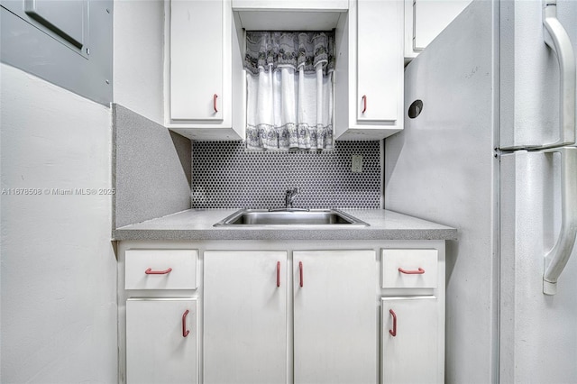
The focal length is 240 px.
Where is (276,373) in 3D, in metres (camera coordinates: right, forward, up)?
(-0.05, 1.00, -0.76)

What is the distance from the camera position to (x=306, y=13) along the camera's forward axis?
1438 millimetres

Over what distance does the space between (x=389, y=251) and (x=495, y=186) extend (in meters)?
0.44

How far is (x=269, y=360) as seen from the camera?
1.00m

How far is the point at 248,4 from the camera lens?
4.39 ft

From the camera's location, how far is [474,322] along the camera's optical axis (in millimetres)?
926

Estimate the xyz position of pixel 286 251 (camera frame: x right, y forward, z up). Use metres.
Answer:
(-0.01, 1.01, -0.25)

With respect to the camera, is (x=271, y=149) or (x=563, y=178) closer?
(x=563, y=178)

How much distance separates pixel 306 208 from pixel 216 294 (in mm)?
889

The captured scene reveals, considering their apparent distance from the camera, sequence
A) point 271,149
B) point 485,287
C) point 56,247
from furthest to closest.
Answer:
point 271,149
point 485,287
point 56,247

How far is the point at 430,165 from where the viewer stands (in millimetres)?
1204

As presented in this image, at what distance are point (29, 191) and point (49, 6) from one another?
0.52m

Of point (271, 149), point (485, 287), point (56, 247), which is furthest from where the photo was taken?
point (271, 149)

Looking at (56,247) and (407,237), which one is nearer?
(56,247)

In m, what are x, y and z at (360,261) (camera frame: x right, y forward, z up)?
(0.30, 1.01, -0.29)

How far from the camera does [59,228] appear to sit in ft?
2.42

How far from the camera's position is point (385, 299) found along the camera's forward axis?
1012mm

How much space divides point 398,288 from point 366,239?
25cm

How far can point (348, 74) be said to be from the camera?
1.35m

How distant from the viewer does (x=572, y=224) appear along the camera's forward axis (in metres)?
0.73

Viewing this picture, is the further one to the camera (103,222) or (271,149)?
(271,149)

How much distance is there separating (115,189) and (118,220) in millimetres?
127

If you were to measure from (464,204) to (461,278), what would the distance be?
31 cm
